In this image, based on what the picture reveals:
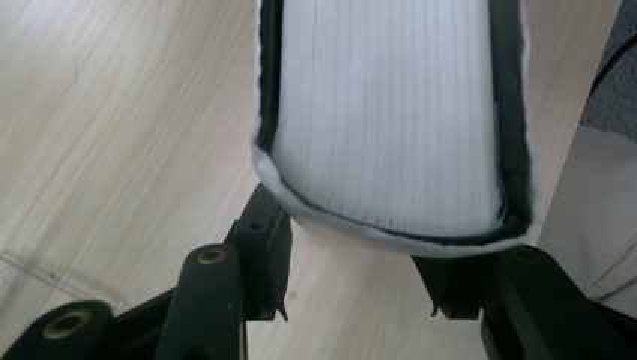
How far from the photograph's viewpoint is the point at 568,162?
0.314 m

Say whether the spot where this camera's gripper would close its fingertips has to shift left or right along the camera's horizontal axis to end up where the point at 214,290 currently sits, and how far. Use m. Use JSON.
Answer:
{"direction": "left", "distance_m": 0.029}

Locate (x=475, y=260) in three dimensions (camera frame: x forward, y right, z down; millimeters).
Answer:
(73, 35, 18)

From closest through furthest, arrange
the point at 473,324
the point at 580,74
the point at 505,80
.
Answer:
1. the point at 505,80
2. the point at 473,324
3. the point at 580,74

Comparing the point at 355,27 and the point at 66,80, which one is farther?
the point at 66,80

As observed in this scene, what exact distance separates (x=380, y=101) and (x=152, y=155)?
0.825 ft

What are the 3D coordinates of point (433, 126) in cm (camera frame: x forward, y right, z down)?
(6.6, 2.3, -1.1)

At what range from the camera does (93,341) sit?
0.051 m

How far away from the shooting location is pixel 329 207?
0.064 m

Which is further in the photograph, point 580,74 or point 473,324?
point 580,74

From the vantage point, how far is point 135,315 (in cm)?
6.1

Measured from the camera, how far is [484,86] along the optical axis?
0.067 m

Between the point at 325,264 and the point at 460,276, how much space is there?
0.179 m

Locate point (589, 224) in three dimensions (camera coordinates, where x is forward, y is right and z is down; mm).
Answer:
(303, 254, 41)

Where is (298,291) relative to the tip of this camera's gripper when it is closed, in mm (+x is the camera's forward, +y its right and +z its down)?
(130, -25, 76)

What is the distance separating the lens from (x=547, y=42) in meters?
0.278

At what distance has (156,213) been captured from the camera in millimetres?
258

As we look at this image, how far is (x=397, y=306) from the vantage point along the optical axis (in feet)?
0.785

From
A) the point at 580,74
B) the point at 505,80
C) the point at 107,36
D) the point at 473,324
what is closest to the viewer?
the point at 505,80

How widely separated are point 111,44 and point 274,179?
12.29 inches

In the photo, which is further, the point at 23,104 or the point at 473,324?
the point at 23,104

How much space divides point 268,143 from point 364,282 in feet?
0.659

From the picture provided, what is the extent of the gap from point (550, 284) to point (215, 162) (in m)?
0.243

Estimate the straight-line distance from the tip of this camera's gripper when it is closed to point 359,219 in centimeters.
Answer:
4.9

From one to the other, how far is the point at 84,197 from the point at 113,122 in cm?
6.6

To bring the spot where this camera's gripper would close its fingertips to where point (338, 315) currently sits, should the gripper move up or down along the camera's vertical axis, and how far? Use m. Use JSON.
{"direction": "down", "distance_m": 0.092}

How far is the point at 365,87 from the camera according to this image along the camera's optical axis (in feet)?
0.218
